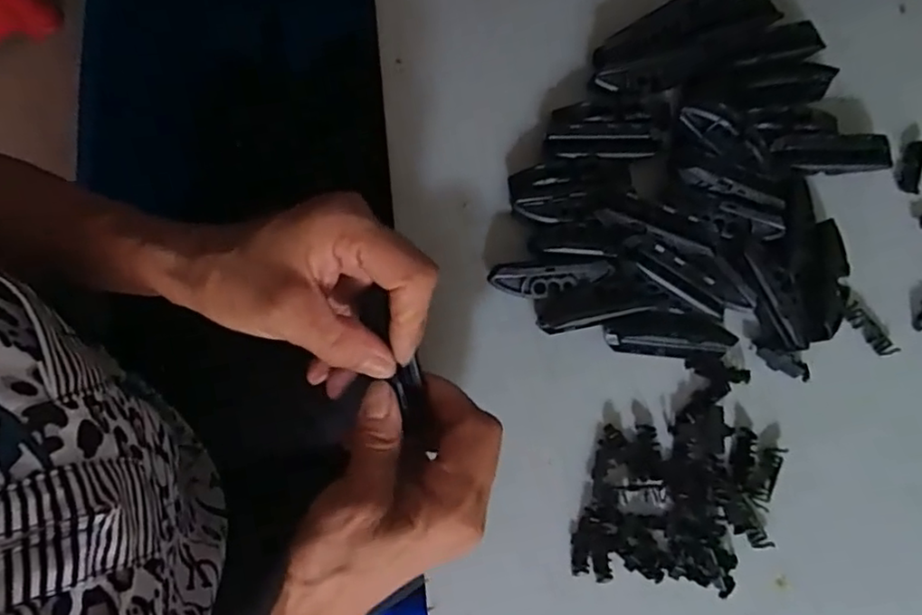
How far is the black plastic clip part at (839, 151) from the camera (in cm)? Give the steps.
Edges: (771, 153), (892, 154)
Real span ~ 7.3 cm
Span in pixels = sqrt((892 - 771)**2 + (154 - 153)**2) = 121 px
Focal length ~ 640 px
Depth = focal length * real span / span in pixels = 640 * 7.3 / 121 = 38.6 cm
